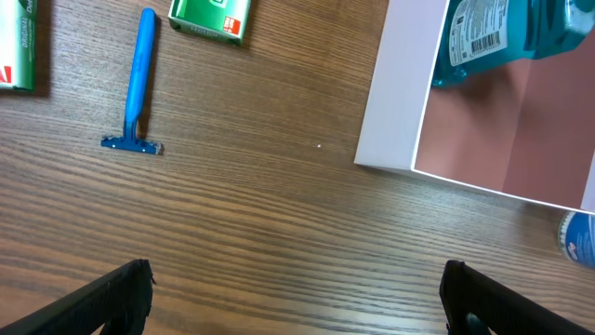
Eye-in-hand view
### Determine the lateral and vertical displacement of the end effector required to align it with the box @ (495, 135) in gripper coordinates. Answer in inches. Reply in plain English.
Move 8.7 in to the right and 1.7 in down.

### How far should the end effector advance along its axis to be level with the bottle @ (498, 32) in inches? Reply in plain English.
Around 6.8 in to go.

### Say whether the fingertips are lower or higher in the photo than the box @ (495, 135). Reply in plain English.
The fingertips are lower in the photo.

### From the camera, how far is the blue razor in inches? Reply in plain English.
I'd estimate 9.4 in.

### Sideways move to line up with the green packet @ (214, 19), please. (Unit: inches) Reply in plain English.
Best guess: 2.5 in to the left.

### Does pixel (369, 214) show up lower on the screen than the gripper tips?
No.

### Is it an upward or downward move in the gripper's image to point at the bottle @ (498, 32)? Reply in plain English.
Up, in the image.

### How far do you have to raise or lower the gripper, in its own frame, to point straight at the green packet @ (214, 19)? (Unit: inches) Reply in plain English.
Go 2.9 in up.

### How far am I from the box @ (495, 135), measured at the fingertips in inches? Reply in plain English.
Around 13.1 in to the box @ (495, 135).

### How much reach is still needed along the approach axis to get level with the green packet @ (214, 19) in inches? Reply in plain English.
About 7.4 in.

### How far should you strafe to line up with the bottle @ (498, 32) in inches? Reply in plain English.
5.9 in to the right, more or less.

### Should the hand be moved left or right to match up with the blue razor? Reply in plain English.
Left.

